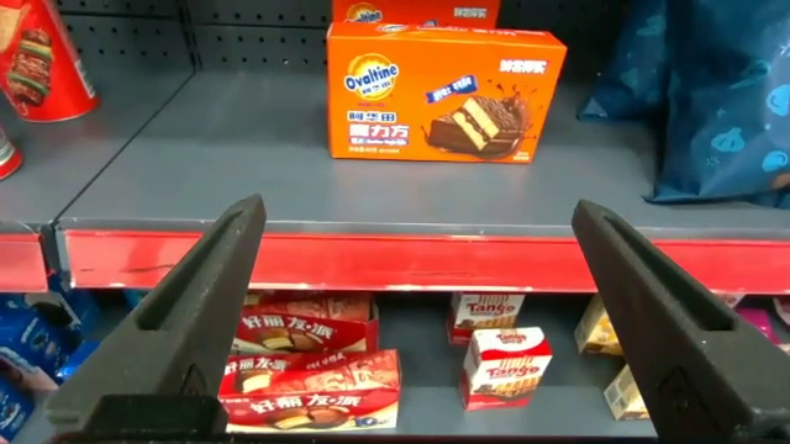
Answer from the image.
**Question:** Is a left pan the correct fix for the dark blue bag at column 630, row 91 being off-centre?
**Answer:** no

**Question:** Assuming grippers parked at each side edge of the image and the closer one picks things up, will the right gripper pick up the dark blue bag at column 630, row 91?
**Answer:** yes

